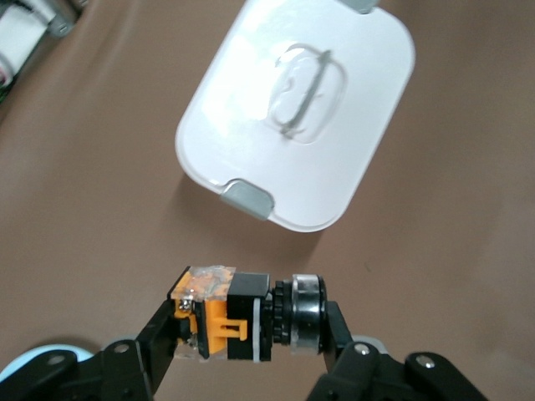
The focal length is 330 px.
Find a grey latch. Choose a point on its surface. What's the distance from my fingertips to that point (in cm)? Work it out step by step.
Where the fingertips would meet: at (249, 326), depth ≈ 16.4 cm
Grey latch: at (240, 194), depth ≈ 40.0 cm
Forward = object depth − fingertip depth = 40.0 − 16.4 = 23.6 cm
Right of the fingertips ≈ -2.6 cm
Down from the fingertips ≈ -7.4 cm
Straight-line distance = √(forward² + right² + down²) = √(23.6² + (-2.6)² + (-7.4)²) = 24.9 cm
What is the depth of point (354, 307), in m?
0.575
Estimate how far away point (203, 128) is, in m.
0.401
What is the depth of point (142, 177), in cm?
53.8
